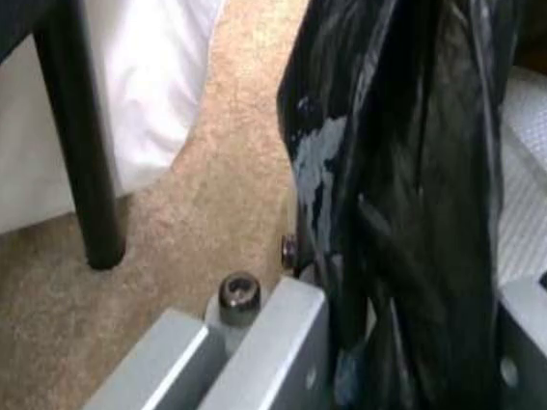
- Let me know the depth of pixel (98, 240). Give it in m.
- ~0.330 m
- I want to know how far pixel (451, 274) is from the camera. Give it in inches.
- ~3.2 in
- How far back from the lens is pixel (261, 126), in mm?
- ~420 mm
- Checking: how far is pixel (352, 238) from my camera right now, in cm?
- ~9.2 cm
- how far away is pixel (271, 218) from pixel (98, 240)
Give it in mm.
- ~126 mm
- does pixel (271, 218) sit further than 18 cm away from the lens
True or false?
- True
